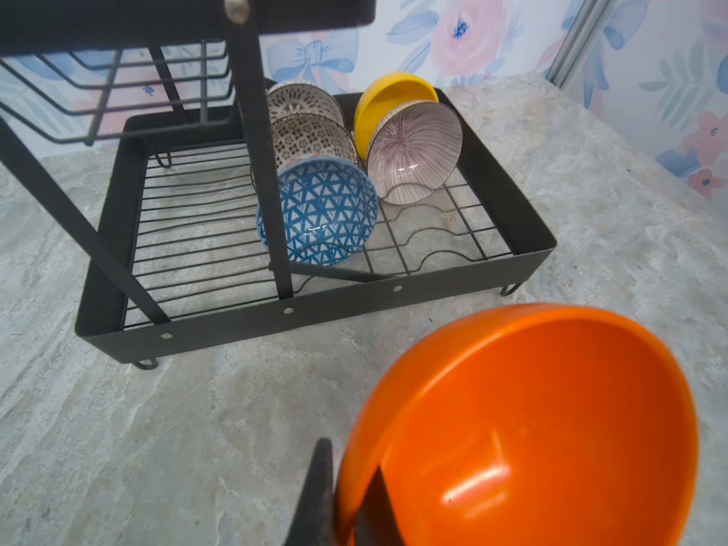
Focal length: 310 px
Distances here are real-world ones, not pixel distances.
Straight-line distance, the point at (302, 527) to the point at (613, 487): 11.4 centimeters.
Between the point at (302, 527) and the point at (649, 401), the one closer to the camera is the point at (302, 527).
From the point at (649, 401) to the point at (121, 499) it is 31.9 centimeters.
